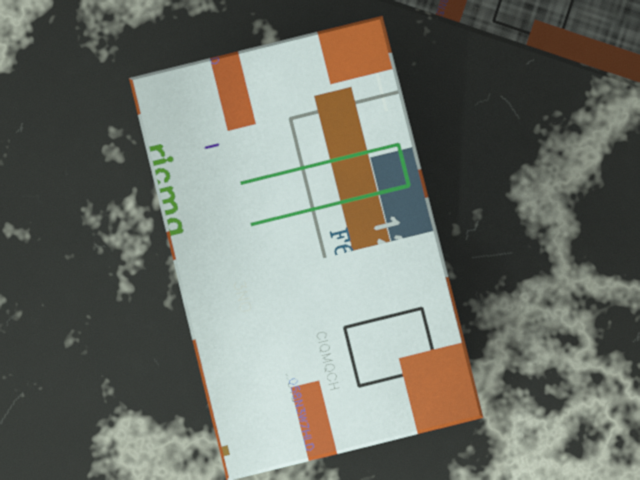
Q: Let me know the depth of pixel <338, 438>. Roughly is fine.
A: 49 cm
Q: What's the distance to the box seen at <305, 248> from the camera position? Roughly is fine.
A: 49 cm
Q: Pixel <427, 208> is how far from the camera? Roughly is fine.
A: 49 cm
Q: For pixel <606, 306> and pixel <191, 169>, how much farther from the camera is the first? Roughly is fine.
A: 15 cm
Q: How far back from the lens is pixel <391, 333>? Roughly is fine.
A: 49 cm
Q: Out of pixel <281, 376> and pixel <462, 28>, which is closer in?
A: pixel <281, 376>
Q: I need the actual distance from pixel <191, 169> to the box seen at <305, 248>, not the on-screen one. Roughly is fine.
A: 3 cm
